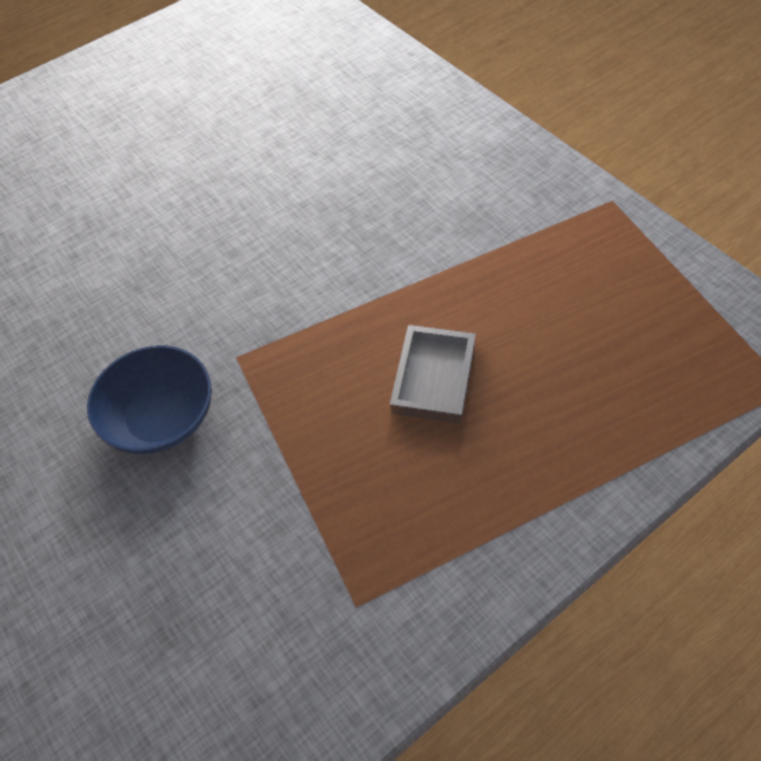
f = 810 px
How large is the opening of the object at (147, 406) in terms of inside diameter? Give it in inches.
4 in
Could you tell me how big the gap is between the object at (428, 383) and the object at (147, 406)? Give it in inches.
6 in
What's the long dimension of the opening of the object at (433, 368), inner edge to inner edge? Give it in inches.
3 in
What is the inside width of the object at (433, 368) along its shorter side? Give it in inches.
2 in
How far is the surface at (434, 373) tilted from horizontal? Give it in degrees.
0 deg
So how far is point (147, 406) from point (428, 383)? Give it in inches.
9 in
